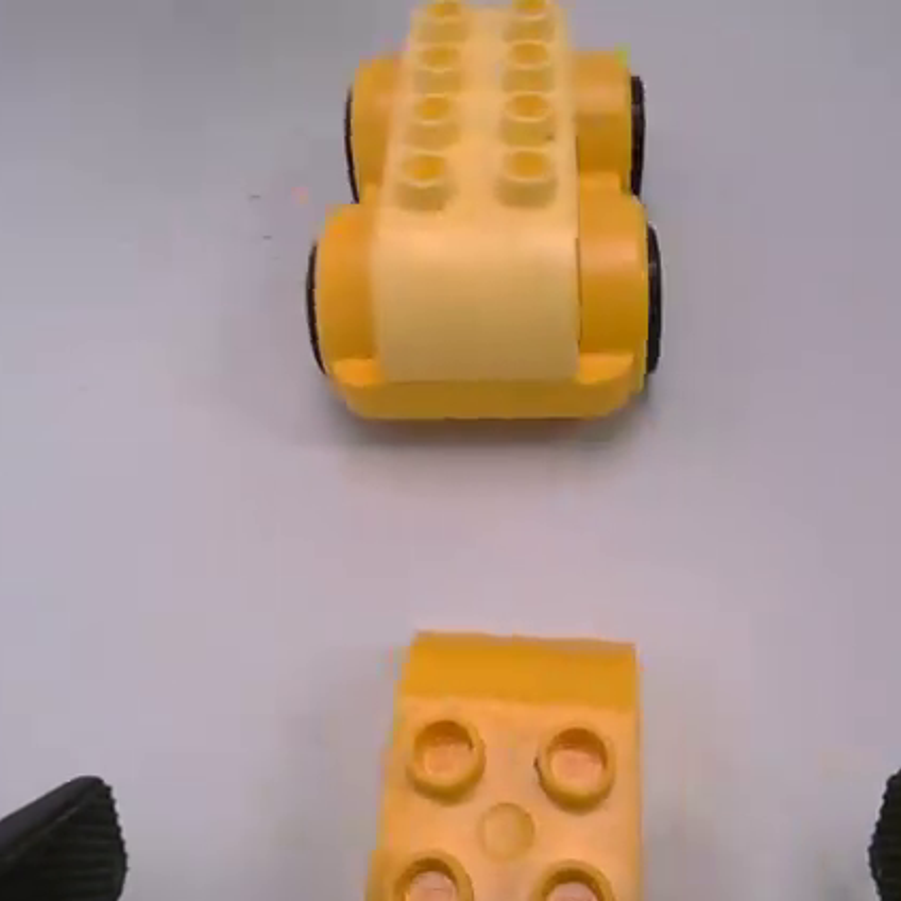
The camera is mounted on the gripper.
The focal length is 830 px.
Q: Give the straight-line distance between the small yellow brick at (504,831) and the tool tip.
A: 0.4 cm
